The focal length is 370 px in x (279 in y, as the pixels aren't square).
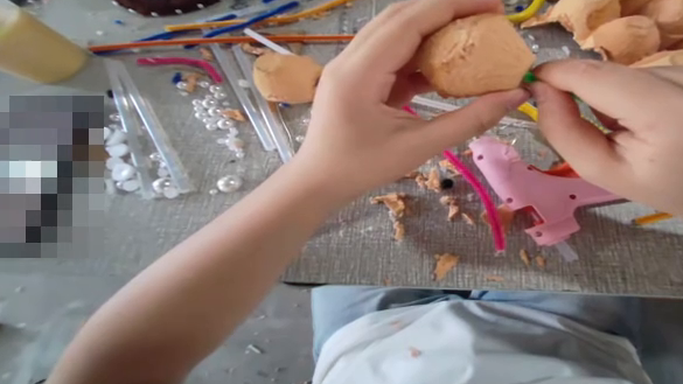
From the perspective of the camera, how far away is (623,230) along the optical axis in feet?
0.72

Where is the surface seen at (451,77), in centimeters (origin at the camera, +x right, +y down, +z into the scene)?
(4.6, -6.3, 14.2)

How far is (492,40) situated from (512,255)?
182mm

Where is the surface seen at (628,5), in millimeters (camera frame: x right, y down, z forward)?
(231, -200, 231)

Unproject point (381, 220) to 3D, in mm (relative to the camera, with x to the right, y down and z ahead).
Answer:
(31, 26, 274)

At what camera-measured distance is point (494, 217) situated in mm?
229

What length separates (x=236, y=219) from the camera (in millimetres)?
222

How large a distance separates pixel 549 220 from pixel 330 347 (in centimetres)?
40.1

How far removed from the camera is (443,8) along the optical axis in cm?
13.1

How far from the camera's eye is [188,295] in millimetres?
234

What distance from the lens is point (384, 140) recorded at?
163 mm

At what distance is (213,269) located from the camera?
0.741 ft

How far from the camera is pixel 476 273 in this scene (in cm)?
24.1

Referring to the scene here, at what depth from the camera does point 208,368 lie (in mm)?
1246

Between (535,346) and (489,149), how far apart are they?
300mm
